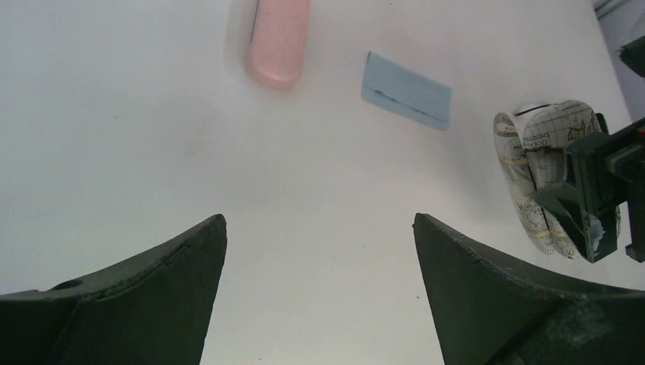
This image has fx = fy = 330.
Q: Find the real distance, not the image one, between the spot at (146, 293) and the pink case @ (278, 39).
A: About 13.1 inches apart.
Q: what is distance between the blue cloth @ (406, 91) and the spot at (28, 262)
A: It comes to 17.4 inches.
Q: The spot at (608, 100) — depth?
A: About 25.3 inches from the camera.
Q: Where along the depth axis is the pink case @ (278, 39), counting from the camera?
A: Around 14.1 inches.
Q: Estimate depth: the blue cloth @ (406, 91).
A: I'd say 17.8 inches.
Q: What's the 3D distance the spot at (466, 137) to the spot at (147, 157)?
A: I get 16.0 inches.
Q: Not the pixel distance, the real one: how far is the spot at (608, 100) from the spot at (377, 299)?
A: Looks like 25.6 inches.
